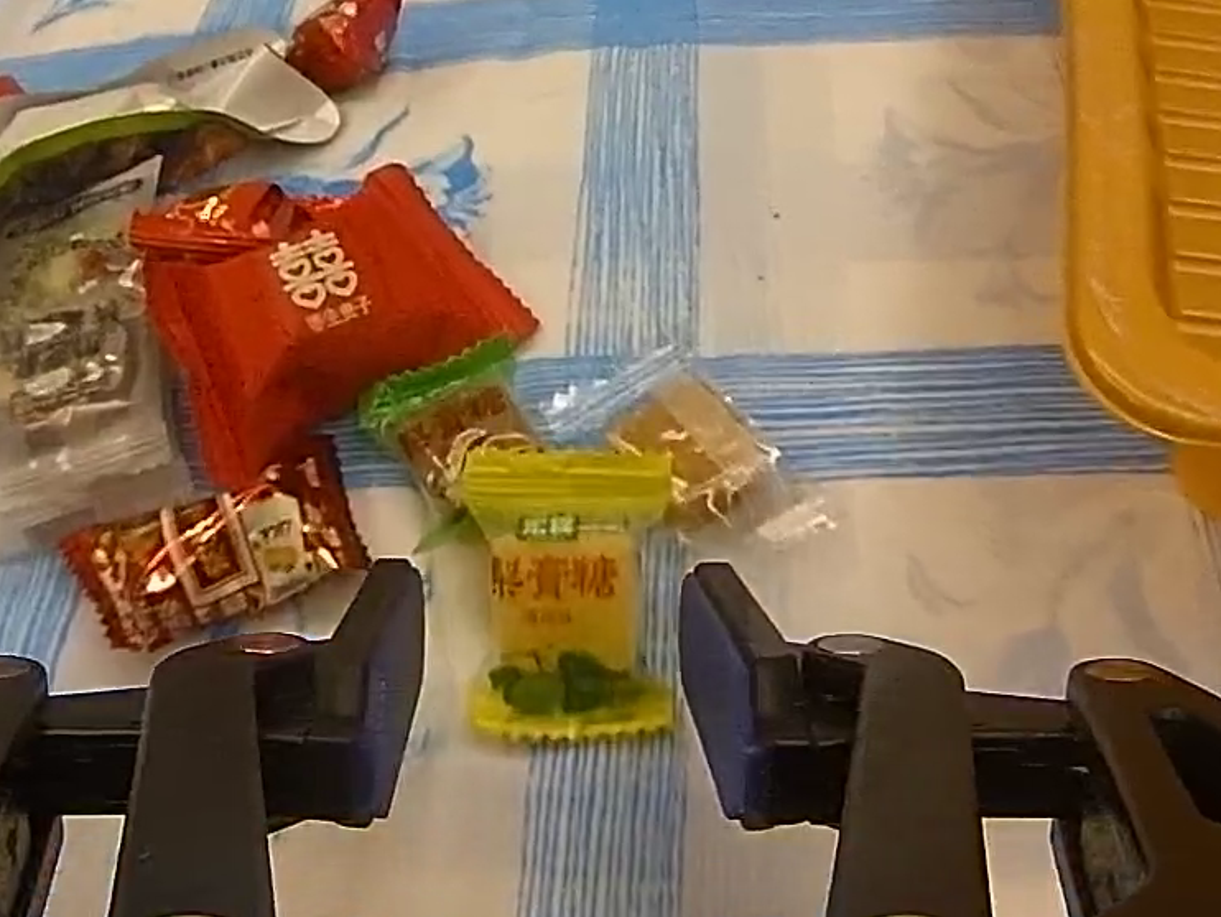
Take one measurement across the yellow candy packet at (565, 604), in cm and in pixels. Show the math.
Actual size ≈ 4.5 cm
Opposite edges: (563, 452), (567, 738)
Apparent size = √((567 − 563)² + (738 − 452)²) = 286 px
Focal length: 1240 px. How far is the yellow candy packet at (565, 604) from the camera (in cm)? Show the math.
Distance = focal length × actual size ÷ apparent size = 1240 × 4.5 ÷ 286 = 19.5 cm
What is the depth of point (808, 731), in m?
0.091
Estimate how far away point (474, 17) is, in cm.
31.0
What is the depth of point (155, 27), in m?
0.335
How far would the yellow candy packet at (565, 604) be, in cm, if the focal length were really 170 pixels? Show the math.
Distance = focal length × actual size ÷ apparent size = 170 × 4.5 ÷ 286 = 2.7 cm
